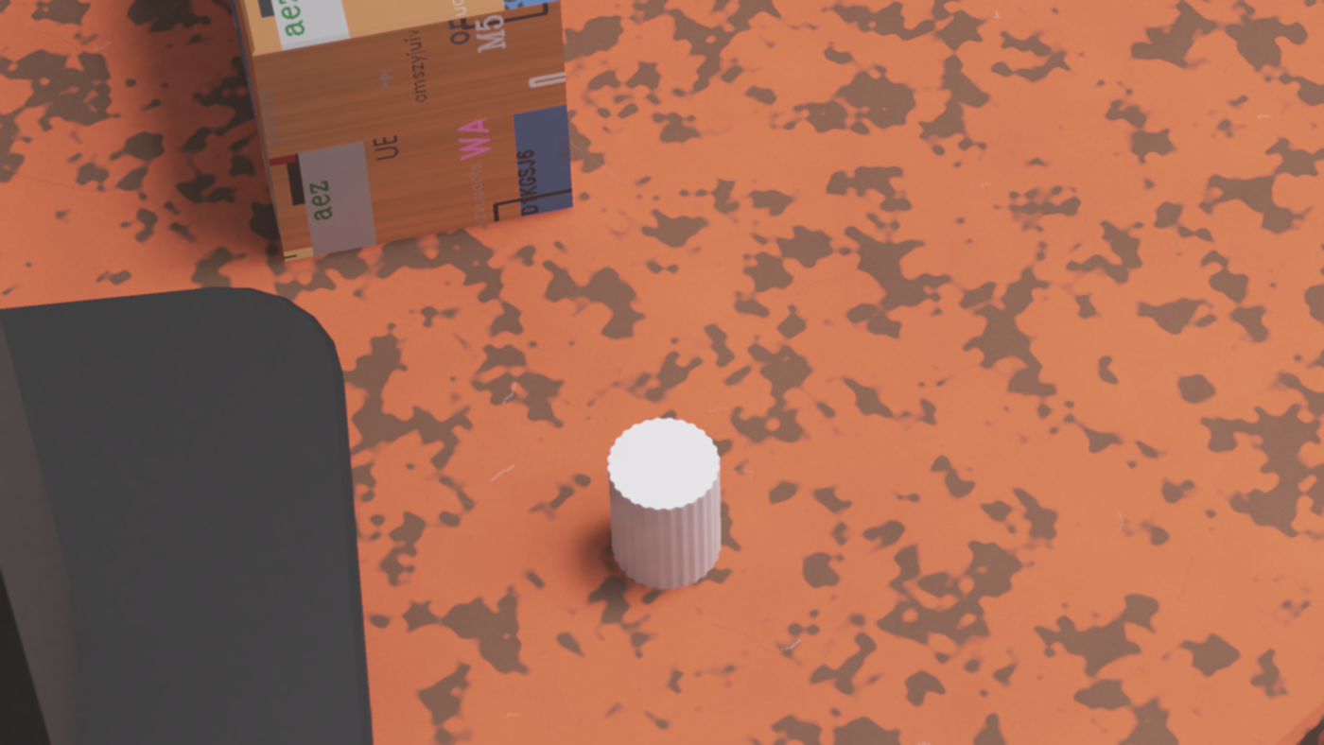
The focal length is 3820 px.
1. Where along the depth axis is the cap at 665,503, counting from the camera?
Approx. 29.0 in.
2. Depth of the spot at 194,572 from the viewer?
Approx. 29.5 in.
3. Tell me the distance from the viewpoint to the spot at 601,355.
Approx. 31.2 in.
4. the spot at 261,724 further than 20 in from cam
Yes.
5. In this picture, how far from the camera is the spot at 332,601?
Approx. 29.4 in.
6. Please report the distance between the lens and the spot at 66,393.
Approx. 30.6 in.
